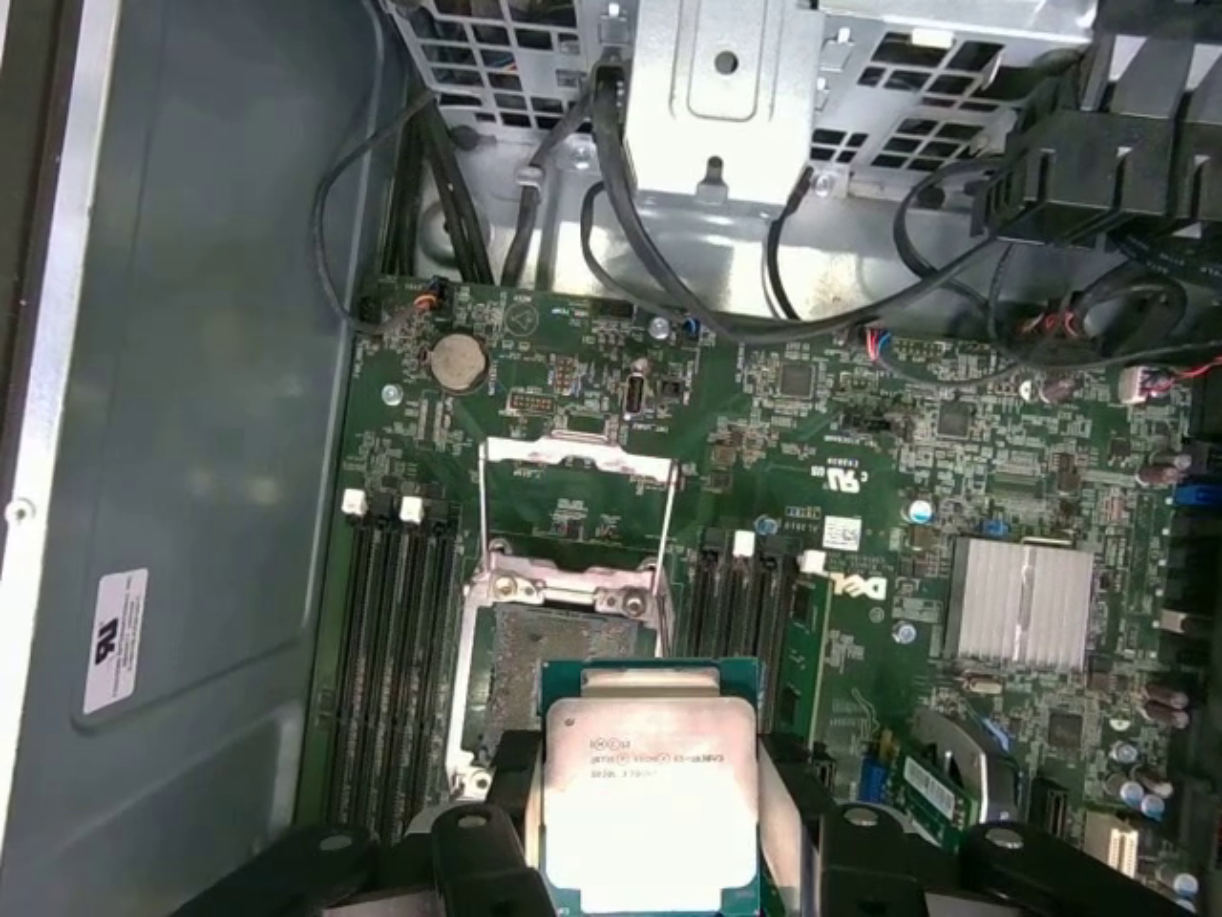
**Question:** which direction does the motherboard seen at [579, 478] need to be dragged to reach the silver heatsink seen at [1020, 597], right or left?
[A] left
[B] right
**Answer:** B

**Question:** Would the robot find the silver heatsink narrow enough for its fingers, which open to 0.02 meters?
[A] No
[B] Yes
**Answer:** A

